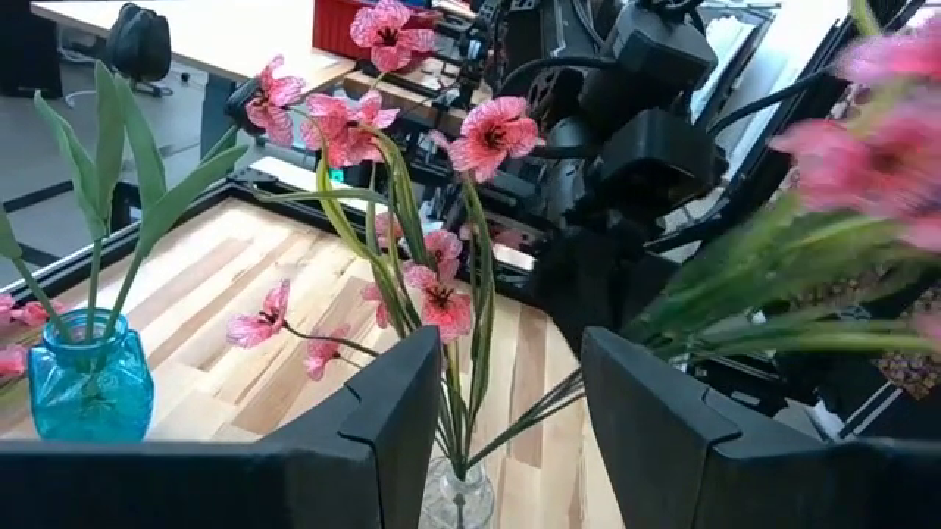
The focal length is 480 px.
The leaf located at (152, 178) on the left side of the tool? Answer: yes
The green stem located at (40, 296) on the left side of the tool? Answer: yes
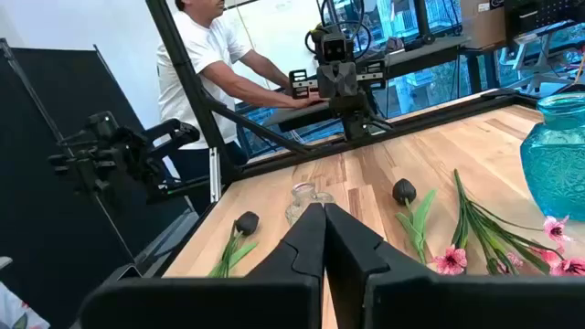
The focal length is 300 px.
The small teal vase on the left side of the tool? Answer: no
